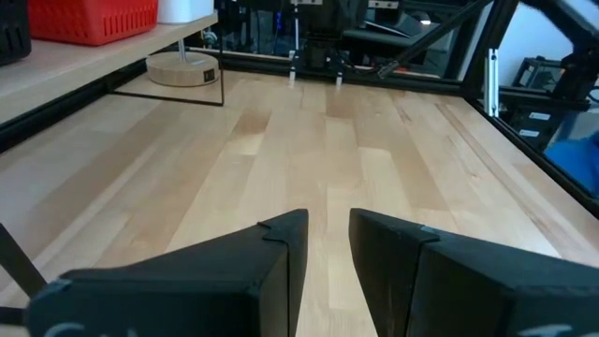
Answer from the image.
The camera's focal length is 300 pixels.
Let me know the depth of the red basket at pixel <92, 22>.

About 9.2 in from the camera.

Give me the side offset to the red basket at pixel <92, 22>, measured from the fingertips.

About 6.9 in left, I think.

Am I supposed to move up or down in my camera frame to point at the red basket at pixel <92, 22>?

Direction: up.

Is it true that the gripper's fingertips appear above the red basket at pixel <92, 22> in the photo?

No.

